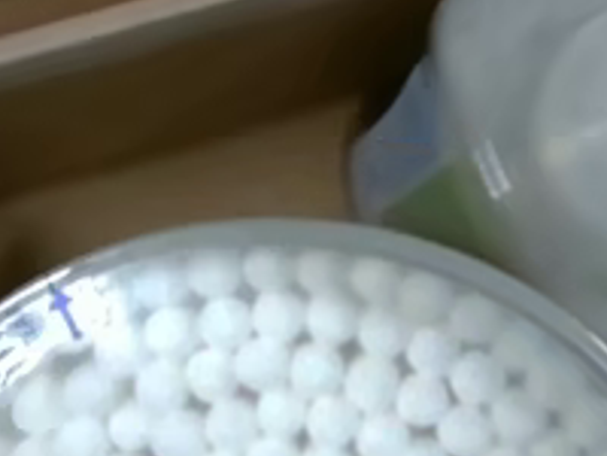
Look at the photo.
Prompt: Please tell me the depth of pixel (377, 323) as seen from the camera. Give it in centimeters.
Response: Maybe 8.7 centimeters.

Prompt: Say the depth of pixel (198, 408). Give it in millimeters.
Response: 87 millimeters from the camera.

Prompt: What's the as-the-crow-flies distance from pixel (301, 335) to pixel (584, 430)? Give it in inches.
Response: Roughly 1.0 inches in a straight line.

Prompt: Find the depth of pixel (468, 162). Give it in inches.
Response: Estimated at 6.6 inches.

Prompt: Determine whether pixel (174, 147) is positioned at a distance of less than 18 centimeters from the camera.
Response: No.

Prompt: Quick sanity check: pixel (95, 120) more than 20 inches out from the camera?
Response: No.

